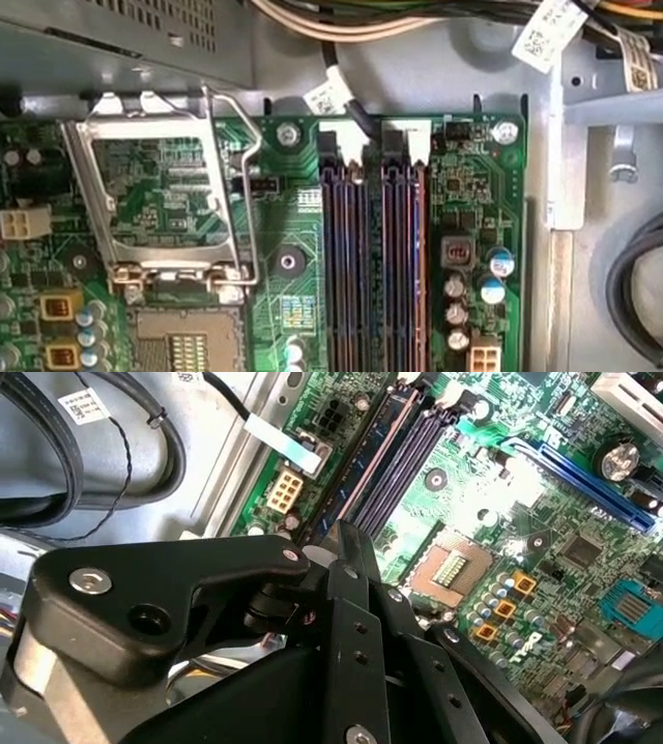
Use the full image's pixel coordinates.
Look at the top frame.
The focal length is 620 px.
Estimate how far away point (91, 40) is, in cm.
10.6
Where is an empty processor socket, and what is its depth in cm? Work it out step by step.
Pixel: (188, 363)
Edge pixels: (137, 364), (245, 362)
Size in the image = √((245 - 137)² + (364 - 362)²) = 108 px
Real size ≈ 3.9 cm
Depth = focal length · real size / size in the image = 620 · 3.9 / 108 = 22.4 cm
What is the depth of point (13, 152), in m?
0.199
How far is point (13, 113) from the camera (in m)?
0.219
